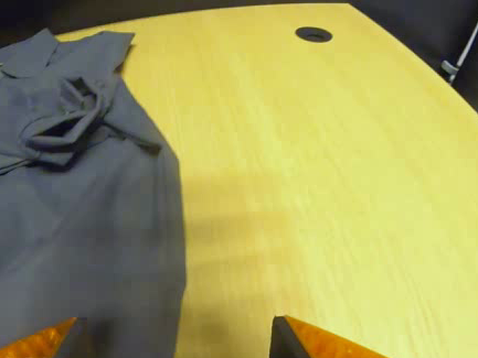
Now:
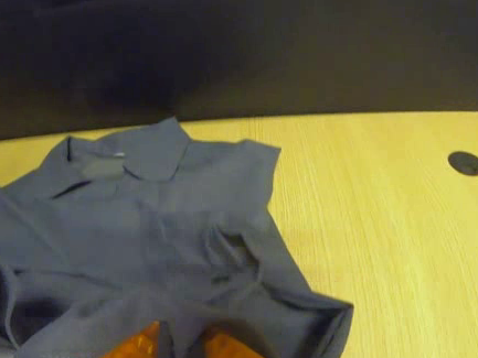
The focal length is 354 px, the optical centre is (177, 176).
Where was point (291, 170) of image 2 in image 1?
[148, 53]
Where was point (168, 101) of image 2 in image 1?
[40, 19]
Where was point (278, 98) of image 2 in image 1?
[133, 3]
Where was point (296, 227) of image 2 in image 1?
[149, 93]
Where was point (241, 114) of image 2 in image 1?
[106, 20]
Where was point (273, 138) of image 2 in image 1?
[129, 29]
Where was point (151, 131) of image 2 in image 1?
[26, 43]
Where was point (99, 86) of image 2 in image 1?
out of view
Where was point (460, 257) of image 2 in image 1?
[307, 98]
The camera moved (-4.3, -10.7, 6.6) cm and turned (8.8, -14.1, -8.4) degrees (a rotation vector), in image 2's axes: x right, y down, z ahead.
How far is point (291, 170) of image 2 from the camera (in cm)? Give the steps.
Match in image 1: (148, 53)
Lens distortion: too large to triangulate
Depth ≈ 42.0 cm
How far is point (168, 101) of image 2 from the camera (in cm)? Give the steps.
Match in image 1: (40, 19)
Lens distortion: too large to triangulate
Depth ≈ 49.9 cm
